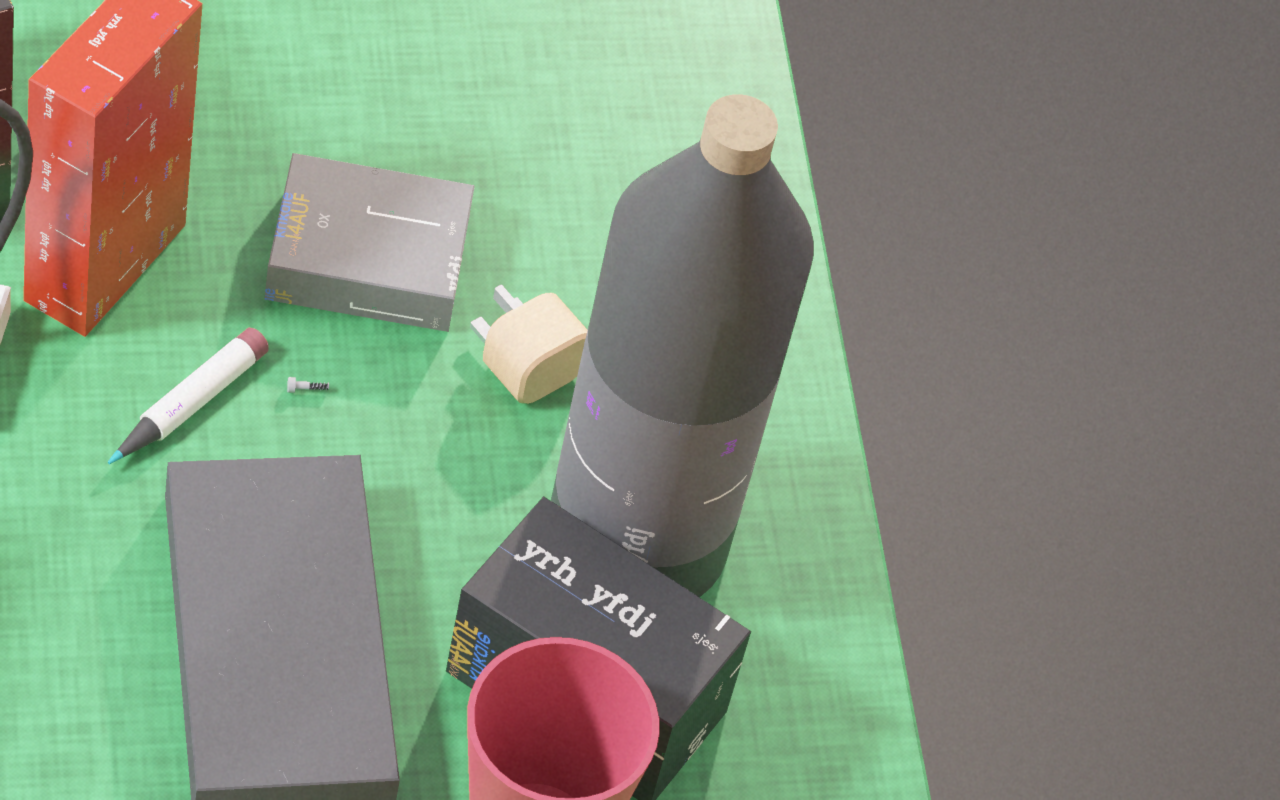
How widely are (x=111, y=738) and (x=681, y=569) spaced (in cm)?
27.2

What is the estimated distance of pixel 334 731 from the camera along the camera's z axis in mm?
1788

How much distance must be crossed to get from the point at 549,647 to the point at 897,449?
4.496 feet

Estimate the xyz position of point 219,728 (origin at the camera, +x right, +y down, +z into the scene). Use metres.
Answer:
(-0.186, 0.145, 1.781)

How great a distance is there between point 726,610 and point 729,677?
0.261 ft

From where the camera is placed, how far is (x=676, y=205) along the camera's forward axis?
66.17 inches

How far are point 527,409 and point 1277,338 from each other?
4.548 ft

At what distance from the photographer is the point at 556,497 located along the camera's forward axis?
1.869 meters

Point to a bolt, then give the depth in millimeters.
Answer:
(304, 385), 1924 millimeters

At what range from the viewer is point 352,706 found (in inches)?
70.73

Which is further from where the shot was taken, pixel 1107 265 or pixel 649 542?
pixel 1107 265

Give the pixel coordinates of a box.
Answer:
[109, 155]

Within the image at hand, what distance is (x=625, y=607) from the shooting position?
5.894ft

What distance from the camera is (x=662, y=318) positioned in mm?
1702

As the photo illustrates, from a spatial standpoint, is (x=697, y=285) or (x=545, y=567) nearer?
(x=697, y=285)

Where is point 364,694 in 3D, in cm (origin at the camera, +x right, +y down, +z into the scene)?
(-12.3, 13.2, 180.1)

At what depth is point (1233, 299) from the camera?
322.3cm

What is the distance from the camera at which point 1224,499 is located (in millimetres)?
3108

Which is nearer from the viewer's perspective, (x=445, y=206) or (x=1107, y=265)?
(x=445, y=206)
